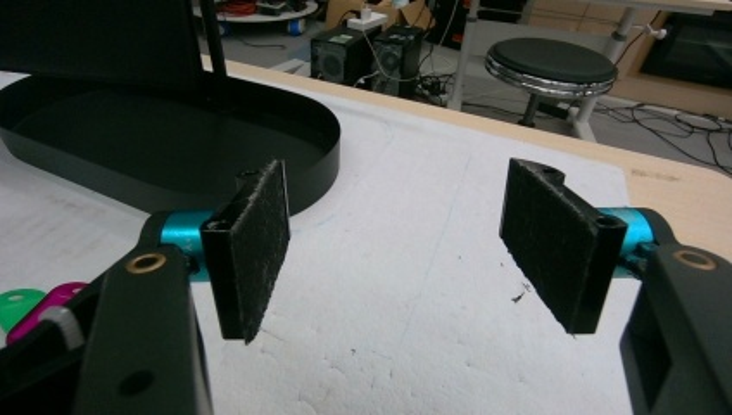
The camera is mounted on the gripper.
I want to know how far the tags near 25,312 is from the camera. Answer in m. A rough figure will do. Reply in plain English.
The distance between the lens and the tags near 25,312 is 0.18 m.
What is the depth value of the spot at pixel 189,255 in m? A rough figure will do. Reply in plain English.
From the viewpoint of this photo, the spot at pixel 189,255 is 0.08 m away.
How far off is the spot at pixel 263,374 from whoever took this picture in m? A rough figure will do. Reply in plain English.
The camera is separated from the spot at pixel 263,374 by 0.17 m.
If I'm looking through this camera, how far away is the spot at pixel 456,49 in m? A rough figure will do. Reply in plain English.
The camera's distance to the spot at pixel 456,49 comes out to 2.60 m.
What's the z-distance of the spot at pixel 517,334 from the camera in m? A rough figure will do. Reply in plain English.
The depth of the spot at pixel 517,334 is 0.19 m.
